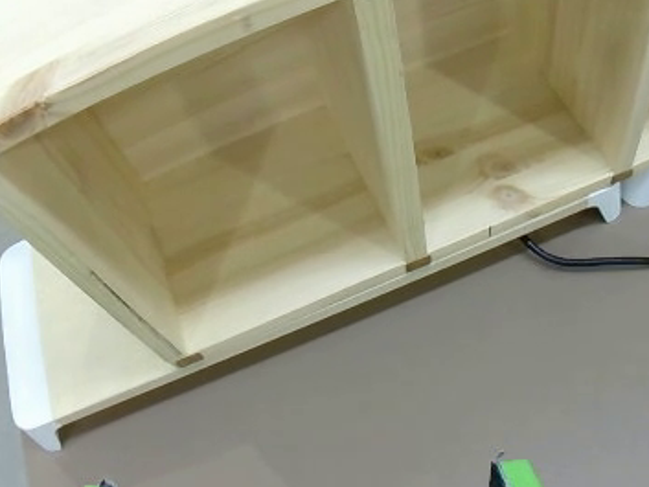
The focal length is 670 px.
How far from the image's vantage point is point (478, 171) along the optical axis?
0.526 m

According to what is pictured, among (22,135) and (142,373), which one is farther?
(142,373)

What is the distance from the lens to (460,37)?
1.909ft

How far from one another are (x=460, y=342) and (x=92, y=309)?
31.7 cm

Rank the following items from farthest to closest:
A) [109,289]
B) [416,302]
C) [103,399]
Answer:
[416,302] > [103,399] > [109,289]

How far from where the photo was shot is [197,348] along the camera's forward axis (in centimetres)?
50.1

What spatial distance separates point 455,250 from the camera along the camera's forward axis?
0.511 meters

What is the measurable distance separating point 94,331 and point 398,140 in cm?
32.5

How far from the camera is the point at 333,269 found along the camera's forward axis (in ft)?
1.671

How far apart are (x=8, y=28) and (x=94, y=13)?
0.056 m

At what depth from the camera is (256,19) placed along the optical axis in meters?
0.281

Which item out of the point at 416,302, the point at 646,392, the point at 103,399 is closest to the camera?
the point at 646,392

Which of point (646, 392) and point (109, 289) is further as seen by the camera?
point (646, 392)

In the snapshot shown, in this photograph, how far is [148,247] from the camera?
1.691ft

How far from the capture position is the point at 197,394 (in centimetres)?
55.3

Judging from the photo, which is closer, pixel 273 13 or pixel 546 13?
pixel 273 13

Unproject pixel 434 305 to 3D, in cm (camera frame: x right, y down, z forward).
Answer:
(9.2, 5.2, 55.1)

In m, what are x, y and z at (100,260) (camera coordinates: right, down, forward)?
(-0.136, 0.009, 0.391)

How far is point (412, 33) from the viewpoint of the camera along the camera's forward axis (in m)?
0.565

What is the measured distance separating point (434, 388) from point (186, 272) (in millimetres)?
221

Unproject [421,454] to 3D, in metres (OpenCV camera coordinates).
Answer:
(0.075, 0.162, 0.491)

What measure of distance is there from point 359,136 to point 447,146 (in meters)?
0.125

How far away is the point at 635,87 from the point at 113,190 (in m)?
0.382
